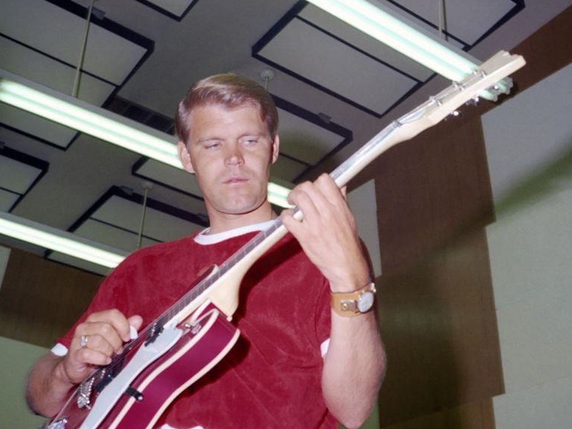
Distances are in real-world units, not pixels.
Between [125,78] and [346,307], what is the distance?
4.18 meters

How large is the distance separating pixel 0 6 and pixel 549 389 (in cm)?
361

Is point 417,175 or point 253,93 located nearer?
point 253,93

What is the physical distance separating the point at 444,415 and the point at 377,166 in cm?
207

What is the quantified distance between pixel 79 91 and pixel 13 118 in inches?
22.9

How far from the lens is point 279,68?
5098 mm

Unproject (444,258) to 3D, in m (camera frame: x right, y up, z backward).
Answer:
(0.97, -0.27, -4.93)

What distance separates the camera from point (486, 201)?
475cm

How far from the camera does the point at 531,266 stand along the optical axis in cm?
428

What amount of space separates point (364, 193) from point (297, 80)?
119cm

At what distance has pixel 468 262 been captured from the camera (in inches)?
185

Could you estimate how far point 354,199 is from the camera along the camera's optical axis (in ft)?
20.1

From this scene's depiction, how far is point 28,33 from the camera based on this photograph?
4837 mm

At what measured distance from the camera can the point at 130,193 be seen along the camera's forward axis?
6219 millimetres

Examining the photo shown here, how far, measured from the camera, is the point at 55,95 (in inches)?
158

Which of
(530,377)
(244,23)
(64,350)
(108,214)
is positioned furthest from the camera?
(108,214)

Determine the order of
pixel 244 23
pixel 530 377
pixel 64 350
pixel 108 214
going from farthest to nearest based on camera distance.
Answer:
pixel 108 214 > pixel 244 23 > pixel 530 377 > pixel 64 350

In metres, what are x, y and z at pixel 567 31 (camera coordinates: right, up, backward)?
(1.63, 1.06, -4.65)

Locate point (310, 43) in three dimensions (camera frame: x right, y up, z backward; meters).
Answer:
(0.15, 1.02, -4.84)

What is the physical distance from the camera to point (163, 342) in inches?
54.2

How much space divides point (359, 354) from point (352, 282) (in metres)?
0.13

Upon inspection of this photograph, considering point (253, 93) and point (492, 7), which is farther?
point (492, 7)

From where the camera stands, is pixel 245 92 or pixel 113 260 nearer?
pixel 245 92
